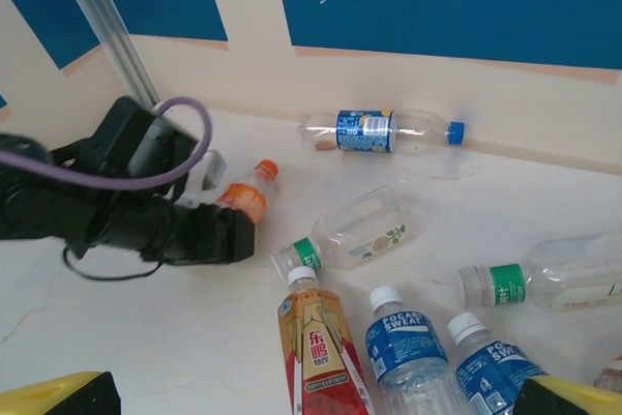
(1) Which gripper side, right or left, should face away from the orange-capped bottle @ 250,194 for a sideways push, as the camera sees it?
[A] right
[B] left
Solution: A
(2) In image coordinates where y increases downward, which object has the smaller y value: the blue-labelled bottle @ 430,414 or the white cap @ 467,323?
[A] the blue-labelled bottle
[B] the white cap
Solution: B
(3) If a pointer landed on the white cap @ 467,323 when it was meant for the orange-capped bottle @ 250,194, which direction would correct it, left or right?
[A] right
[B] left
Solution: B
